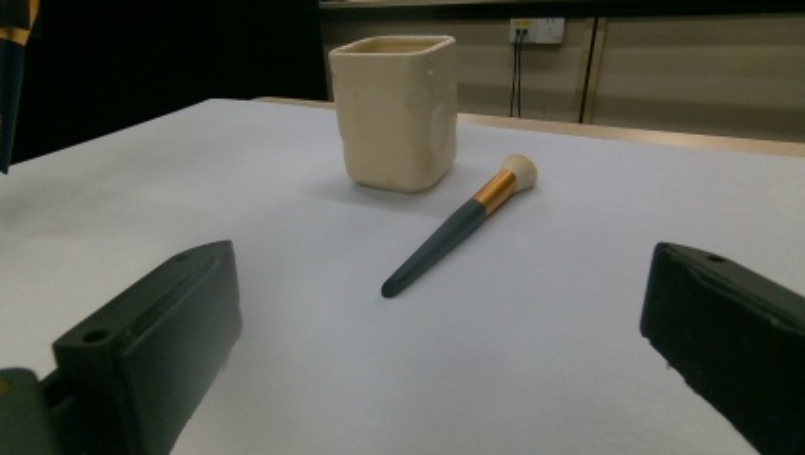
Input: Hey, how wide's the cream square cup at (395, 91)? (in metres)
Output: Around 0.094 m across.
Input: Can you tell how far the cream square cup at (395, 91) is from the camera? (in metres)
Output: That's 0.287 m.
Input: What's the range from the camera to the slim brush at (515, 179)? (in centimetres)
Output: 31.1 cm from the camera.
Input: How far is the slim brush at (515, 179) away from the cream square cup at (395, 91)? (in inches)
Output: It comes to 4.3 in.
